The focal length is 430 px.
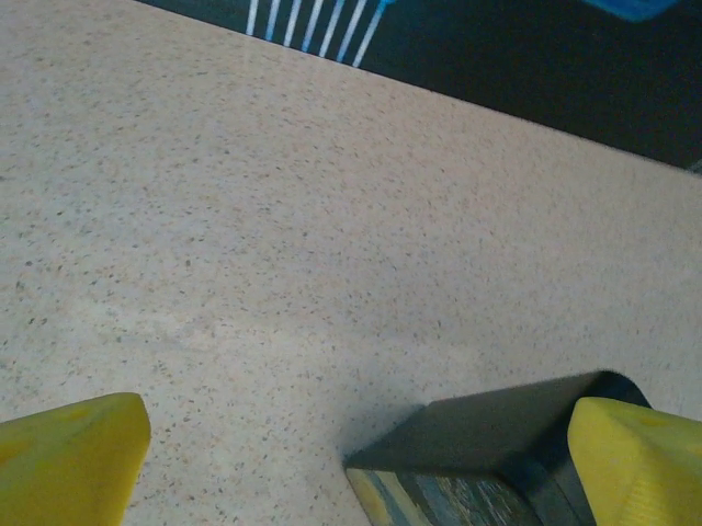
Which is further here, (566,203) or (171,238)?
(566,203)

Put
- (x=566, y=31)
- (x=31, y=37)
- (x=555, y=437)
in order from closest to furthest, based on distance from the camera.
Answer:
(x=555, y=437)
(x=31, y=37)
(x=566, y=31)

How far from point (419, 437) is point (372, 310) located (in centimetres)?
11.9

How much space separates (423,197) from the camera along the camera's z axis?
0.41 metres

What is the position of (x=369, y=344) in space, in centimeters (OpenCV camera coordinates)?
(1.4, 6.5, 34.1)

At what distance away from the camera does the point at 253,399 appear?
297 mm

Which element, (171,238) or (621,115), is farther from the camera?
(621,115)

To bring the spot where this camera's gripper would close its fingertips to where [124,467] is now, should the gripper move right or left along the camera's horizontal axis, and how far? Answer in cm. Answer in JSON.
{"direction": "left", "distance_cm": 4.7}

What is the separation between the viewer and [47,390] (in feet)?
0.85

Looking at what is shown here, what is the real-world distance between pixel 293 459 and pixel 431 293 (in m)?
0.18

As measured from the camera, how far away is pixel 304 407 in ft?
1.01

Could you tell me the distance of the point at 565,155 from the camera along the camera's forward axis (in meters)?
0.52

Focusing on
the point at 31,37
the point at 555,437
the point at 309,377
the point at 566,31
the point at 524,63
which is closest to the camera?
the point at 555,437

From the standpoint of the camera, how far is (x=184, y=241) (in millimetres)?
320

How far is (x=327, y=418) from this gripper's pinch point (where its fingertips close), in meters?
0.23

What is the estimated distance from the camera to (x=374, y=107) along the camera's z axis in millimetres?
436

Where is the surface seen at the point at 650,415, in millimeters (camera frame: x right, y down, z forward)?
(56, 29, 79)

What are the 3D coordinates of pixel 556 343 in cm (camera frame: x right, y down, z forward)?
(19.6, 7.8, 40.6)

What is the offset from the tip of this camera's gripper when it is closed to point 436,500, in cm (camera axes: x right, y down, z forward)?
(3.9, 7.9, 10.8)

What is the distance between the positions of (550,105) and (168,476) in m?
0.52

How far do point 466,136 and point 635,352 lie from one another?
11.31 inches

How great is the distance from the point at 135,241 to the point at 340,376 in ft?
0.59

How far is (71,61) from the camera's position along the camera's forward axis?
0.34m

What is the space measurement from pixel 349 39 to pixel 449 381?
0.34 metres

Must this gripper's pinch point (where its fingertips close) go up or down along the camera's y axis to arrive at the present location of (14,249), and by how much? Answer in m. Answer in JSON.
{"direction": "up", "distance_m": 0.043}

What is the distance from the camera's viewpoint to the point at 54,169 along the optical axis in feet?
1.01

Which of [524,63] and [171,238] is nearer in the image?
[171,238]
